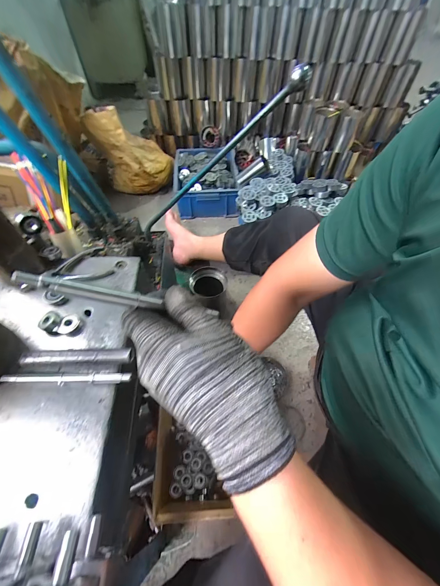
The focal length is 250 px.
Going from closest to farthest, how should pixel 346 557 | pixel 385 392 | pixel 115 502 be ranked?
pixel 346 557 < pixel 385 392 < pixel 115 502

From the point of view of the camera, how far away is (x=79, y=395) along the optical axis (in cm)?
32.1

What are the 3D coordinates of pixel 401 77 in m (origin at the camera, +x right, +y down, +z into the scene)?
(0.876, -1.038, 1.229)

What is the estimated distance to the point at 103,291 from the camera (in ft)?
0.613

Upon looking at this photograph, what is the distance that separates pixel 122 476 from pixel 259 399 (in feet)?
1.029

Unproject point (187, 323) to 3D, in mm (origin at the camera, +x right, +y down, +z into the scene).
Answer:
(-25, 23, 193)

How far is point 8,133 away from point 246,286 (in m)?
0.771

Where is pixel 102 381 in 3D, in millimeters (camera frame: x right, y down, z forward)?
(-150, 113, 325)

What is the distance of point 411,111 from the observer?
4.691 ft

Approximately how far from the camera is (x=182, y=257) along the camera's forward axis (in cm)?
98.5

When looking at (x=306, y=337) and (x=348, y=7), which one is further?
(x=348, y=7)

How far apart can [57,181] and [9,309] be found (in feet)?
0.890

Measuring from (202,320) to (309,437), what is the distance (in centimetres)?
67.0

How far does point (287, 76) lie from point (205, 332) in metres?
1.753

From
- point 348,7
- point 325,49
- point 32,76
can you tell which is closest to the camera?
point 32,76

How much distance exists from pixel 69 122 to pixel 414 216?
3.923ft

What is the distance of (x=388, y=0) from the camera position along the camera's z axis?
105.3 centimetres

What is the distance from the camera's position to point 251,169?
112.5 cm

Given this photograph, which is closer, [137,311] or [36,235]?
[137,311]

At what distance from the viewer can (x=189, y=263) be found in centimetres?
100.2

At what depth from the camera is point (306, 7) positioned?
111.5 centimetres

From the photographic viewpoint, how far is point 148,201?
4.340 feet

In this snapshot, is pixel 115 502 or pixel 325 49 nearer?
pixel 115 502
